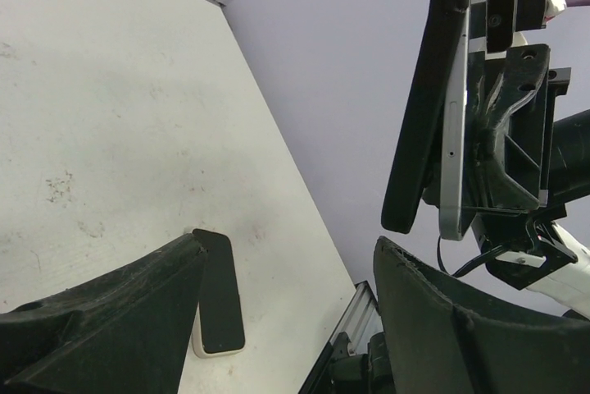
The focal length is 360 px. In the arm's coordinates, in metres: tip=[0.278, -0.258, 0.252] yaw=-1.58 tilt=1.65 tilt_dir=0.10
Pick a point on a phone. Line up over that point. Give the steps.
Phone: at (219, 327)
Going straight down, the gripper lands at: (10, 366)
Gap right in the picture ≈ 0.169 m
Gap up in the picture ≈ 0.098 m
Picture right, in the arm's axes = (cos(yaw), sin(yaw)) = (cos(-1.58), sin(-1.58)) = (-0.009, -1.000)
Picture up, in the arm's axes = (-sin(yaw), cos(yaw)) = (1.000, -0.009)
Move = gap right × picture right + gap up × picture up = 0.169 × (-0.009, -1.000) + 0.098 × (1.000, -0.009) = (0.096, -0.170) m
Target = tip + move = (0.278, -0.258) + (0.096, -0.170) = (0.374, -0.428) m
Length of the move = √(0.096² + (-0.170)²) = 0.195 m
Already lined up (within 0.02 m)? 0.195 ≥ 0.02, so no
